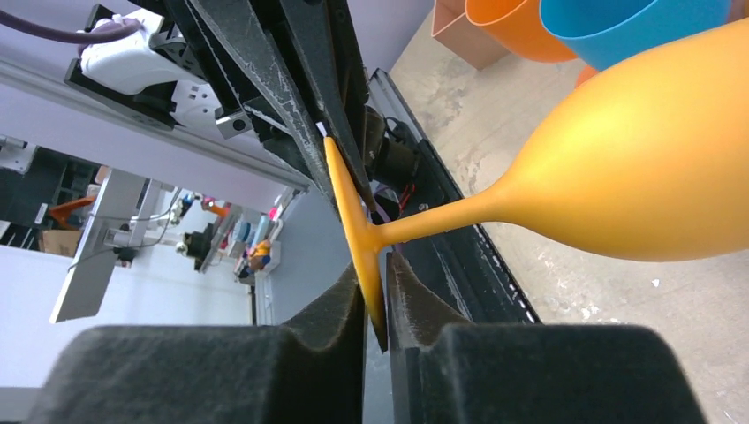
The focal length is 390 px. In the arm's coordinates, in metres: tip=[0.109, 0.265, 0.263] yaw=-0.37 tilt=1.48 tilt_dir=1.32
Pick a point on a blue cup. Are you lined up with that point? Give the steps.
Blue cup: pixel (617, 30)
Spot straight below the gripper: (649, 341)
Error right in the image ≈ 0.088 m, ignoring height (the point only appears left of the landing spot because of the viewpoint)
Error up in the image ≈ 0.109 m
Image right, in the arm's axes = (cos(yaw), sin(yaw)) = (cos(-0.37), sin(-0.37)) = (0.932, -0.362)
Image up, in the arm's axes = (-sin(yaw), cos(yaw)) = (0.362, 0.932)
Move = error right * image right + error up * image up = 0.088 * (0.932, -0.362) + 0.109 * (0.362, 0.932) = (0.121, 0.070) m
Target = tip + move = (0.109, 0.265) + (0.121, 0.070) = (0.230, 0.335) m
Distance to move = sqrt(0.121^2 + 0.070^2) = 0.140 m
Lined up (within 0.02 m)? 0.140 >= 0.02, so no
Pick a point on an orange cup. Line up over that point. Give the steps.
Orange cup: pixel (508, 18)
Spot straight below the gripper: (649, 341)
Error right in the image ≈ 0.036 m, ignoring height (the point only appears left of the landing spot because of the viewpoint)
Error up in the image ≈ 0.191 m
Image right, in the arm's axes = (cos(yaw), sin(yaw)) = (cos(-0.37), sin(-0.37)) = (0.932, -0.362)
Image up, in the arm's axes = (-sin(yaw), cos(yaw)) = (0.362, 0.932)
Move = error right * image right + error up * image up = 0.036 * (0.932, -0.362) + 0.191 * (0.362, 0.932) = (0.103, 0.165) m
Target = tip + move = (0.109, 0.265) + (0.103, 0.165) = (0.212, 0.430) m
Distance to move = sqrt(0.103^2 + 0.165^2) = 0.195 m
Lined up already (within 0.02 m)? 0.195 >= 0.02, so no
